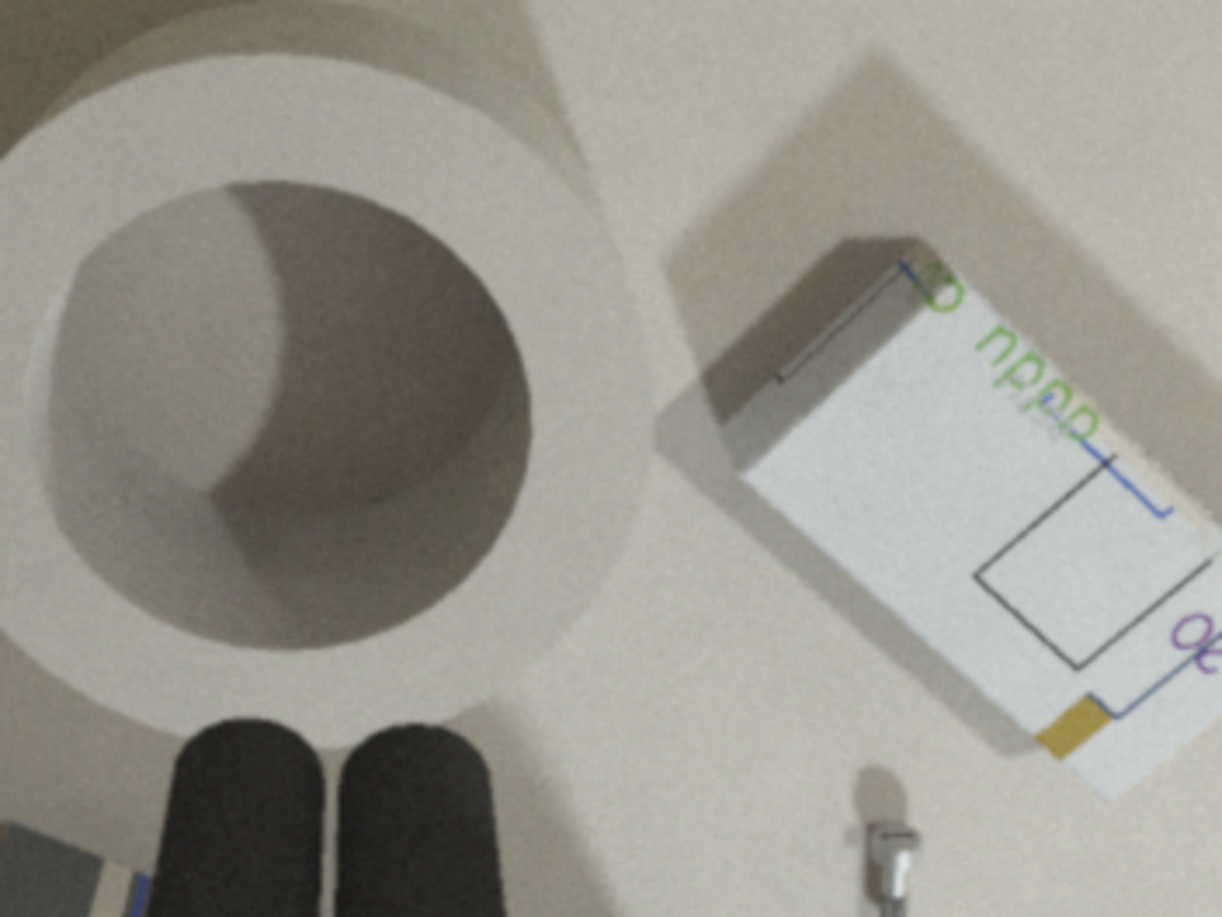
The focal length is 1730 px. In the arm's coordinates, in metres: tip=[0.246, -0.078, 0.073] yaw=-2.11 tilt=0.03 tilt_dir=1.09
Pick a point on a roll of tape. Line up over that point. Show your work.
Roll of tape: at (213, 571)
Where the gripper would land: (379, 210)
Gap right in the image ≈ -0.025 m
Gap up in the image ≈ -0.057 m
Image right, in the arm's axes = (cos(yaw), sin(yaw)) = (cos(-2.11), sin(-2.11)) = (-0.513, -0.858)
Image up, in the arm's axes = (-sin(yaw), cos(yaw)) = (0.858, -0.513)
Move = gap right · image right + gap up · image up = -0.025 · (-0.513, -0.858) + (-0.057) · (0.858, -0.513) = (-0.036, 0.051) m
New position = tip + move = (0.246, -0.078) + (-0.036, 0.051) = (0.210, -0.027) m
Distance to move = √((-0.036)² + 0.051²) = 0.062 m
Already lined up (within 0.02 m)? 0.062 ≥ 0.02, so no
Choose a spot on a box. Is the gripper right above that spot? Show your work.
Box: at (1015, 526)
Where the gripper would land: (379, 210)
Gap right in the image ≈ 0.109 m
Gap up in the image ≈ -0.044 m
Image right, in the arm's axes = (cos(yaw), sin(yaw)) = (cos(-2.11), sin(-2.11)) = (-0.513, -0.858)
Image up, in the arm's axes = (-sin(yaw), cos(yaw)) = (0.858, -0.513)
Move = gap right · image right + gap up · image up = 0.109 · (-0.513, -0.858) + (-0.044) · (0.858, -0.513) = (-0.094, -0.071) m
New position = tip + move = (0.246, -0.078) + (-0.094, -0.071) = (0.152, -0.149) m
Distance to move = √((-0.094)² + (-0.071)²) = 0.118 m
Lined up (within 0.02 m)? 0.118 ≥ 0.02, so no
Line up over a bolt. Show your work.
Bolt: at (897, 866)
Where the gripper would land: (379, 210)
Gap right in the image ≈ 0.103 m
Gap up in the image ≈ -0.121 m
Image right, in the arm's axes = (cos(yaw), sin(yaw)) = (cos(-2.11), sin(-2.11)) = (-0.513, -0.858)
Image up, in the arm's axes = (-sin(yaw), cos(yaw)) = (0.858, -0.513)
Move = gap right · image right + gap up · image up = 0.103 · (-0.513, -0.858) + (-0.121) · (0.858, -0.513) = (-0.157, -0.026) m
New position = tip + move = (0.246, -0.078) + (-0.157, -0.026) = (0.089, -0.104) m
Distance to move = √((-0.157)² + (-0.026)²) = 0.159 m
Already lined up (within 0.02 m)? 0.159 ≥ 0.02, so no
